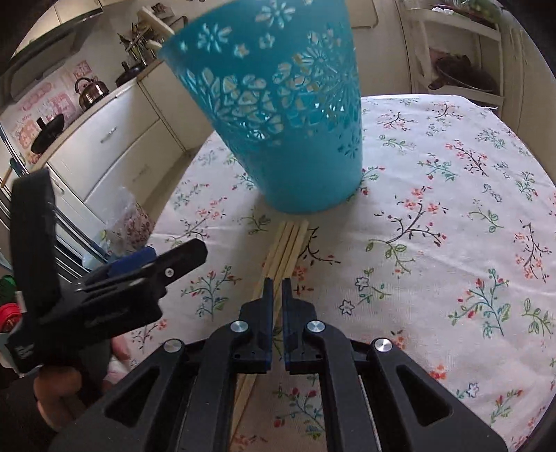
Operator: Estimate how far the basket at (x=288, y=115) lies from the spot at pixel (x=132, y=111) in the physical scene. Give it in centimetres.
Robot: 141.3 centimeters
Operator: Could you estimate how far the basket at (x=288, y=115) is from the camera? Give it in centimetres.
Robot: 10.2 centimeters
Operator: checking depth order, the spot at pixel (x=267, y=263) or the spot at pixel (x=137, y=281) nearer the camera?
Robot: the spot at pixel (x=137, y=281)
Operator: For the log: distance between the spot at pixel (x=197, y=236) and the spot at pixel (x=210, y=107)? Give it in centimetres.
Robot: 13.0 centimeters
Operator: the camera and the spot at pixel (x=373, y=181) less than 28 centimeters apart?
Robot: yes
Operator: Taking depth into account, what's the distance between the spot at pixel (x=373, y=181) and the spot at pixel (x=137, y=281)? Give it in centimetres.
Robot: 18.3 centimeters
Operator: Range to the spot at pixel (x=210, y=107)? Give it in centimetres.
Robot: 10.6 centimeters
